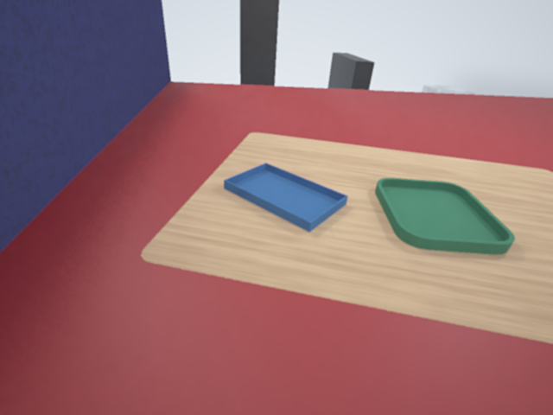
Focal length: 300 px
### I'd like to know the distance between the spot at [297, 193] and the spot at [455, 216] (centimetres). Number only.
22.5

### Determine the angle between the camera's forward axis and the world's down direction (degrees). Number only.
58

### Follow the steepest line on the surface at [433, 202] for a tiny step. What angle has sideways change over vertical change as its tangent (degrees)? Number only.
90

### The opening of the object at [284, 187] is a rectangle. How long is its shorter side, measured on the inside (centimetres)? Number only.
9.1

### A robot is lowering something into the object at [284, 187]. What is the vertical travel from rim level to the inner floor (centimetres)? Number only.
1.3

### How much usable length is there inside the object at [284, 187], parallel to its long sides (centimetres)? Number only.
15.3

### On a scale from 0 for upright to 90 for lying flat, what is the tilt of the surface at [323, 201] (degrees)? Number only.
90

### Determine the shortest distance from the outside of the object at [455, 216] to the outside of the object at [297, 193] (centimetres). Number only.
5.1

